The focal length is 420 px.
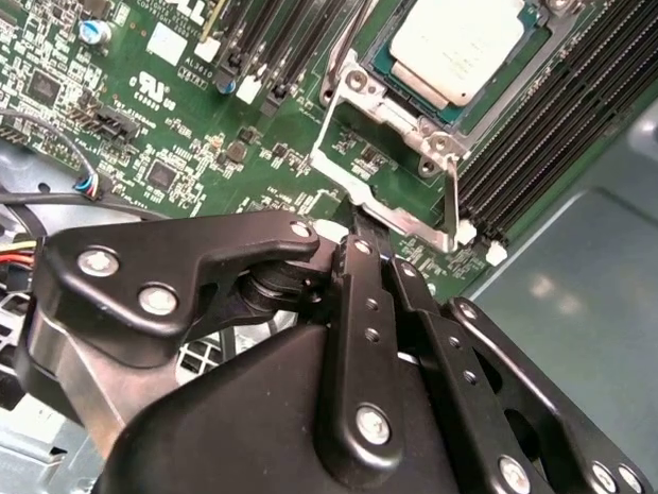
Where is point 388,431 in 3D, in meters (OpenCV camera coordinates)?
(0.009, 0.028, 0.064)

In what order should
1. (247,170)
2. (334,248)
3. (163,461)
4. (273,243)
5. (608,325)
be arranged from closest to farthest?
(163,461) < (273,243) < (334,248) < (608,325) < (247,170)

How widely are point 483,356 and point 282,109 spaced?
0.13 metres

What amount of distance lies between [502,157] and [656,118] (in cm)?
6.8

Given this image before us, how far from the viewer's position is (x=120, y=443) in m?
0.05

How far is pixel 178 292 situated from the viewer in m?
0.07

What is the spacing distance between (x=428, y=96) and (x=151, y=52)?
11.6cm

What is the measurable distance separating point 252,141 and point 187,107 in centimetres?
3.1

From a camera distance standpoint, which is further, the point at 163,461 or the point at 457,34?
the point at 457,34

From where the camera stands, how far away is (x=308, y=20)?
165mm

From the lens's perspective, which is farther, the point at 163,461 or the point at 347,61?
the point at 347,61

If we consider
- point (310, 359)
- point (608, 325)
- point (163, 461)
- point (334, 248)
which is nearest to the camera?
point (163, 461)

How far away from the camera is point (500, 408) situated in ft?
0.27

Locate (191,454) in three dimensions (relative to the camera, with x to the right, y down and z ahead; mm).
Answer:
(-18, 27, 54)

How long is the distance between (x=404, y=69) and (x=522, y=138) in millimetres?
65

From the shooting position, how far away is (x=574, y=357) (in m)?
0.16

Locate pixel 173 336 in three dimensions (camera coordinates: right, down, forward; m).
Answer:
(-0.025, 0.014, 0.068)

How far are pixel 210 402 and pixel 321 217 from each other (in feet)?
0.50

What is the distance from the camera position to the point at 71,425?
15.6cm

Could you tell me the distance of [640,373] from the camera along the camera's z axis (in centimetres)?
13.4

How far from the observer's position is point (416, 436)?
7.4 cm

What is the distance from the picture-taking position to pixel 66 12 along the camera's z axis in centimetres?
16.3
